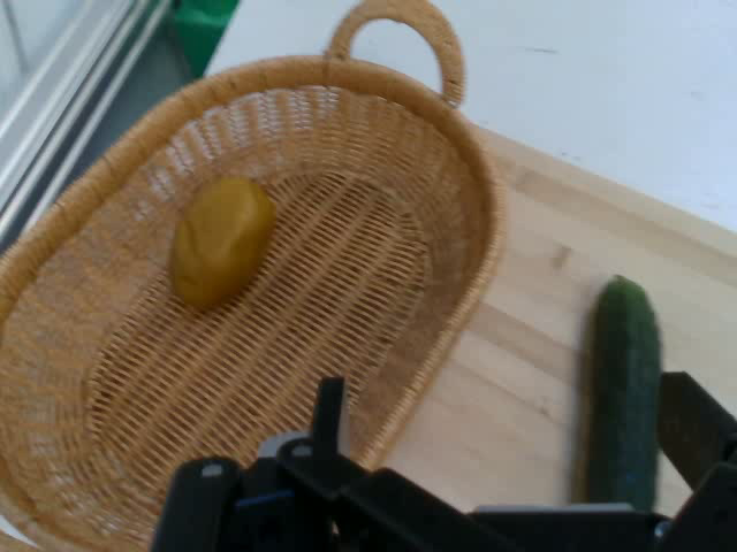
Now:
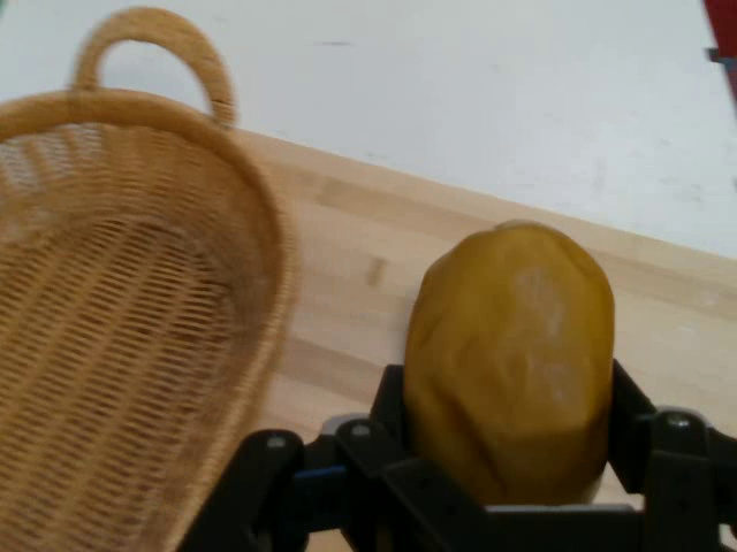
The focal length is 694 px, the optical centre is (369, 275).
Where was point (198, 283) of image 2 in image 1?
[402, 238]
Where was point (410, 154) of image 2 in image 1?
[602, 157]
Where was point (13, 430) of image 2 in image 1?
[243, 327]
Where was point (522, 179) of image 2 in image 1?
[708, 195]
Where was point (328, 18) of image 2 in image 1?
[538, 25]
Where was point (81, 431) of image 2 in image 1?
[297, 339]
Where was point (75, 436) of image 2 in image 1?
[292, 342]
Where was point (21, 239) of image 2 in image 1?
[261, 177]
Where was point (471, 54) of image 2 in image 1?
[672, 74]
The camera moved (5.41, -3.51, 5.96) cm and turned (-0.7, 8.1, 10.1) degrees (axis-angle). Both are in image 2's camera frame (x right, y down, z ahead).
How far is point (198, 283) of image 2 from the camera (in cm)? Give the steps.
Match in image 1: (402, 238)
Lens distortion: small
Without the rotation = (402, 238) rotated by (0.7, -8.1, -10.1) degrees = (296, 233)
Disparity in x = 296 − 198 = 98 px
Pixels from centre = 296 − 369 = -73 px
Depth = (focal length × move right − pixels from centre × move ahead) ÷ disparity = (694 × 5.41 − (-73) × 5.96) ÷ 98 = (3754.54 − (-435.08)) ÷ 98 = 4189.62 ÷ 98 = 42.8 cm
